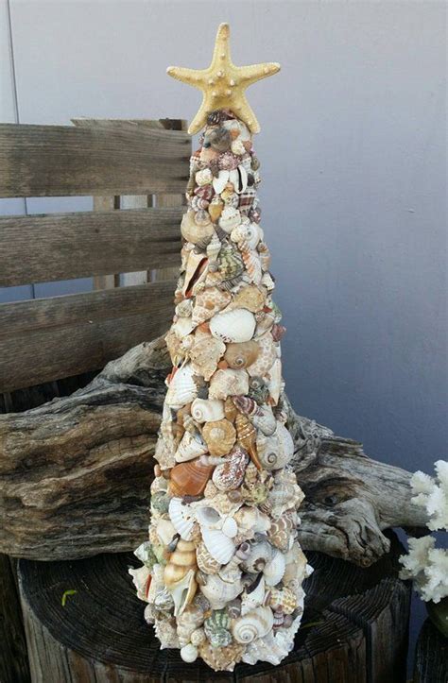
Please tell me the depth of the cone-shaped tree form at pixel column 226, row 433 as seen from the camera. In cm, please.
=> Somewhere near 77.2 centimeters.
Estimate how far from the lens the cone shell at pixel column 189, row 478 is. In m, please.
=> The cone shell at pixel column 189, row 478 sits about 0.784 meters away.
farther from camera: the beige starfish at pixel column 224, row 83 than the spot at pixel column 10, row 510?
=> no
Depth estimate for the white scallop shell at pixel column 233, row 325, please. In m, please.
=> That's 0.760 meters.
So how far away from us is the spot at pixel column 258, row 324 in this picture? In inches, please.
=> It's roughly 30.8 inches from the lens.
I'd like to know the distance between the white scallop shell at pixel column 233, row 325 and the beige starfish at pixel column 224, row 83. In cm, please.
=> Just about 18.3 centimeters.
